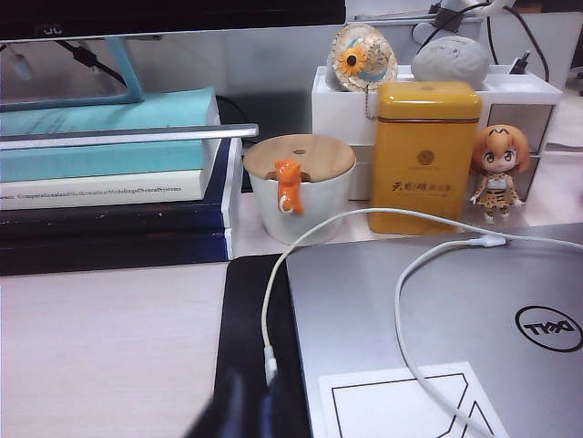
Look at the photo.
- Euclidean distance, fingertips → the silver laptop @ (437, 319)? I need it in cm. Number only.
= 22.4
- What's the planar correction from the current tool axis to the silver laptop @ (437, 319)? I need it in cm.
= right: 10.4, down: 13.0
